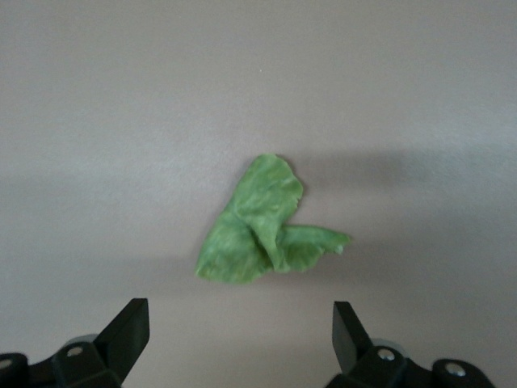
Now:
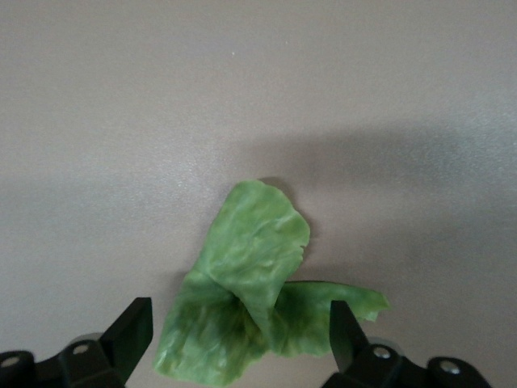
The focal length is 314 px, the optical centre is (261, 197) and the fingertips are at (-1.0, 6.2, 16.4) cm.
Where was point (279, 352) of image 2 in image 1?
[277, 267]
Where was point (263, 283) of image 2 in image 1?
[271, 220]
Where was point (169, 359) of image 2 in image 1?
[205, 267]
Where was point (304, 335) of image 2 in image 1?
[294, 258]
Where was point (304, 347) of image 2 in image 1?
[294, 264]
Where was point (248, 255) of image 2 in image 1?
[262, 202]
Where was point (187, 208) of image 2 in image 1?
[221, 172]
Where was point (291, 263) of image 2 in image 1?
[289, 208]
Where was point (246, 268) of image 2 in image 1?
[260, 210]
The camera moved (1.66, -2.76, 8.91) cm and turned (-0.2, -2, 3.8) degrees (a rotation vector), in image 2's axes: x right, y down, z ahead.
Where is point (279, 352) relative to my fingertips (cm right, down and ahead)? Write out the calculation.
Match in image 1: (277, 267)
Lens distortion: small
Without the rotation = (277, 267) rotated by (0.2, 2, -3.8) degrees = (293, 264)
Disparity in y = 264 - 352 = -88 px
Pixels from centre = 264 - 197 = 67 px
Depth = (focal length · move down - pixels from centre · move ahead) / disparity = (314 · (-2.76) - 67 · 8.91) / (-88) = (-866.64 - 596.97) / (-88) = -1463.61 / (-88) = 16.6 cm
Right of the camera = (x - centre x) · depth / focal length = (279 - 261) · 16.6 / 314 = 1.0 cm
Down from the camera = (y - centre y) · depth / focal length = (352 - 197) · 16.6 / 314 = 8.2 cm
Offset = (right, down, depth) - fingertips = (1.0, 8.2, 16.6) - (-1.0, 6.2, 16.4) = (2.0, 2.0, 0.2) cm
Would the fingertips close on that exact spot? no
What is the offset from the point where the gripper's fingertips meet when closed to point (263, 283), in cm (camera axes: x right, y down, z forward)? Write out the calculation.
Match in image 1: (271, 220)
Lens distortion: small
Without the rotation = (271, 220) rotated by (0.2, 2, -3.8) degrees = (283, 218)
Disparity in y = 218 - 283 = -65 px
Pixels from centre = 218 - 197 = 21 px
Depth = (focal length · move down - pixels from centre · move ahead) / disparity = (314 · (-2.76) - 21 · 8.91) / (-65) = (-866.64 - 187.11) / (-65) = -1053.75 / (-65) = 16.2 cm
Right of the camera = (x - centre x) · depth / focal length = (263 - 261) · 16.2 / 314 = 0.1 cm
Down from the camera = (y - centre y) · depth / focal length = (283 - 197) · 16.2 / 314 = 4.4 cm
Offset = (right, down, depth) - fingertips = (0.1, 4.4, 16.2) - (-1.0, 6.2, 16.4) = (1.1, -1.8, -0.2) cm
Would the fingertips close on that exact spot? maybe
